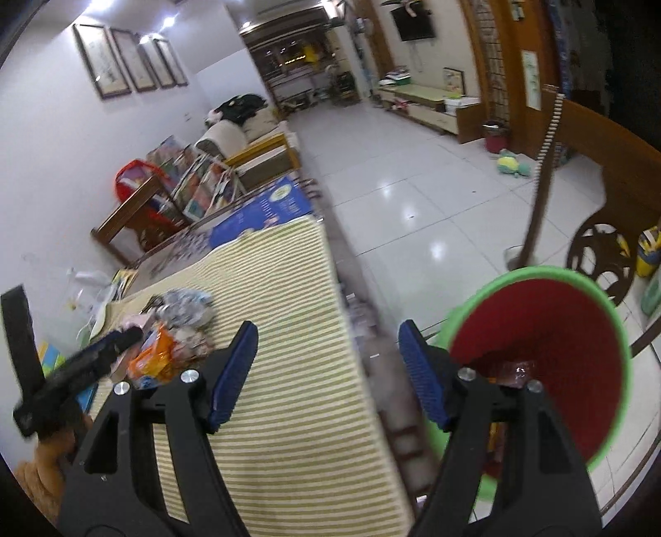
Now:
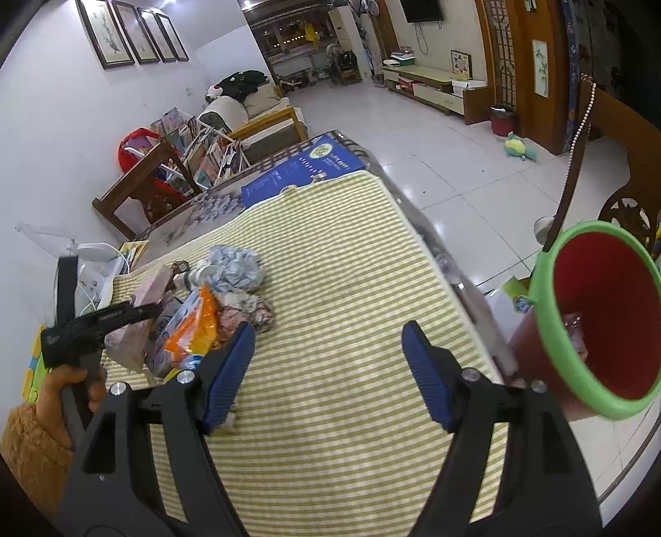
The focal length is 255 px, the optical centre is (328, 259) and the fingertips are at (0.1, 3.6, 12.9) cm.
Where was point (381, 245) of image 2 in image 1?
[306, 293]
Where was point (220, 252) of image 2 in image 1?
[174, 296]
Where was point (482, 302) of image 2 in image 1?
[392, 353]
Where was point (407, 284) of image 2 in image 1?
[317, 333]
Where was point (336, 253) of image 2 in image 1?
[271, 298]
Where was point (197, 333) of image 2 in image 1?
[152, 360]
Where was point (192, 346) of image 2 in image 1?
[147, 370]
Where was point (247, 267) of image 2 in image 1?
[194, 309]
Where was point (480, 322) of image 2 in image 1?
[377, 375]
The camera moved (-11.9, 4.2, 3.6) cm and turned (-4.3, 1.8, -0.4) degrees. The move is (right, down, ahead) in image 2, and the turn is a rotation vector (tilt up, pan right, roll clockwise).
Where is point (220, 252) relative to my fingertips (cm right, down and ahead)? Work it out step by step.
Same point in image 1: (174, 296)
Lens distortion: too large to triangulate
Depth by eye ≈ 31.6 cm
Right of the camera ≈ -14.3 cm
Down from the camera ≈ -0.9 cm
Offset = (right, down, depth) − fingertips = (-14.3, -0.9, 31.6) − (0.1, 3.6, 12.9) = (-14.4, -4.5, 18.7) cm
Between the fingers? no
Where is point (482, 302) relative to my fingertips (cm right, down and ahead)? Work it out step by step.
Same point in image 1: (392, 353)
Lens distortion: too large to triangulate
Depth by eye ≈ 25.4 cm
Right of the camera ≈ 17.8 cm
Down from the camera ≈ 5.0 cm
Offset = (right, down, depth) − fingertips = (17.8, 5.0, 25.4) − (0.1, 3.6, 12.9) = (17.7, 1.4, 12.5) cm
Between the fingers? no
